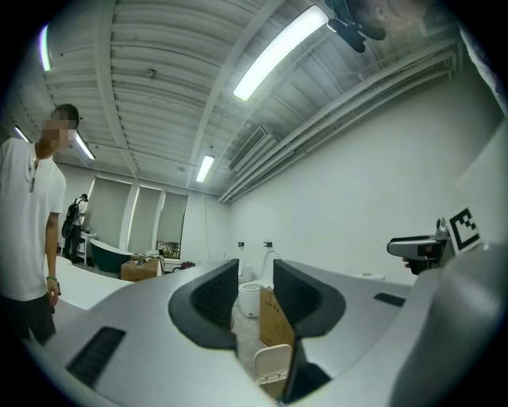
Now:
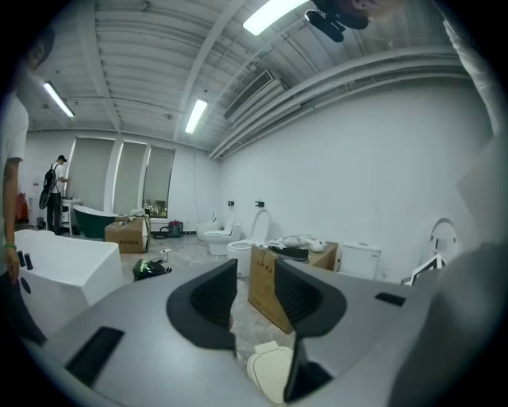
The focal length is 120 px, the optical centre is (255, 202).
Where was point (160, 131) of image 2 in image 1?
[174, 179]
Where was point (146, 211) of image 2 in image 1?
[160, 251]
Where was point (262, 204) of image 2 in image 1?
[270, 244]
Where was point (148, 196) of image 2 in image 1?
[161, 238]
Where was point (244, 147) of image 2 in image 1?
[250, 191]
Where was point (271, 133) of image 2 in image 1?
[272, 178]
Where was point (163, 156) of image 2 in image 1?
[177, 201]
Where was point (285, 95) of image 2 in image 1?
[279, 145]
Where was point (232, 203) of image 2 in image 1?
[242, 243]
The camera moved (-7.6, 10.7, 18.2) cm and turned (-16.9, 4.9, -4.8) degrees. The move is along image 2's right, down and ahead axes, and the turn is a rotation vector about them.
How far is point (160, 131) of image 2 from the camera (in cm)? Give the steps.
Same point in image 1: (174, 179)
Lens distortion: too large to triangulate
Estimated depth ≈ 244.9 cm
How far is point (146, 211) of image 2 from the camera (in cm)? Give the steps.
Same point in image 1: (160, 251)
Lens distortion: too large to triangulate
Estimated depth ≈ 265.9 cm
